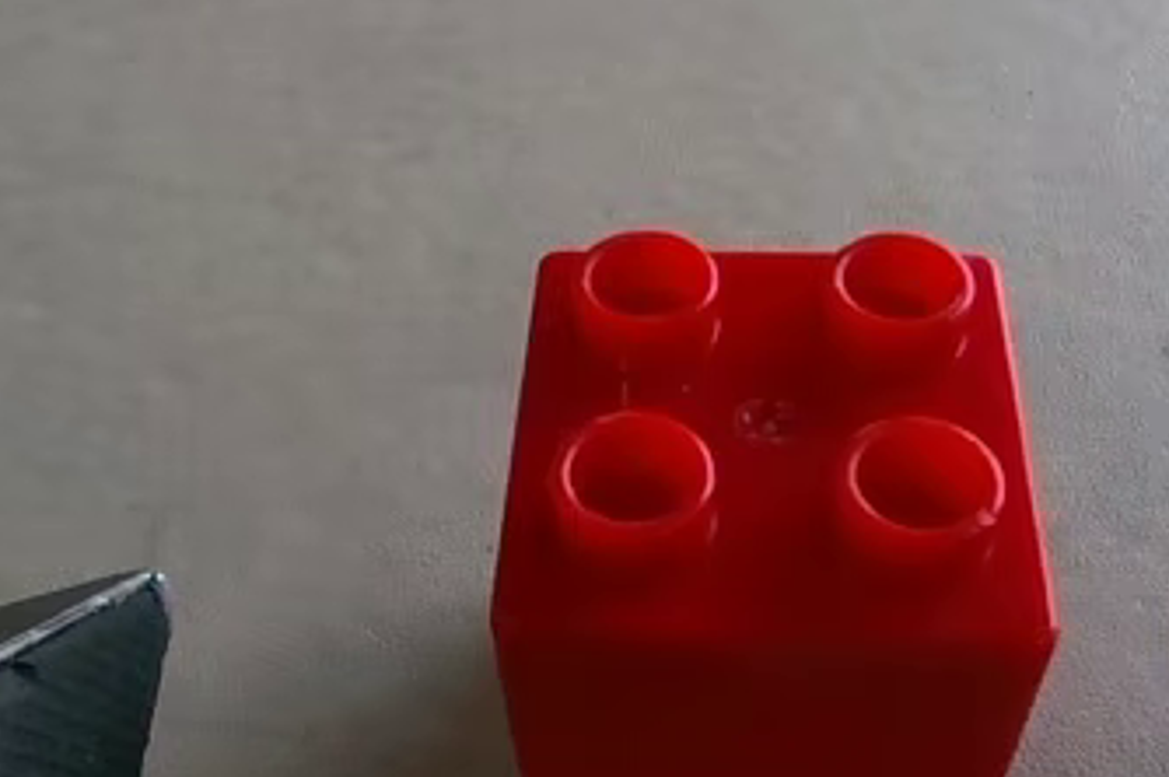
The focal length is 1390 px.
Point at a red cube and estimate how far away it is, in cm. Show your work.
Position in the image: (775, 561)
Edge pixels: (502, 549), (1050, 584)
Span in pixels = √((1050 − 502)² + (584 − 549)²) = 549 px
Actual span ≈ 3.1 cm
Distance from the camera = focal length × actual span / span in pixels = 1390 × 3.1 / 549 = 7.8 cm
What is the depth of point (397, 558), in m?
0.124
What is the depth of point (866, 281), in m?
0.089
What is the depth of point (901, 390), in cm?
8.7
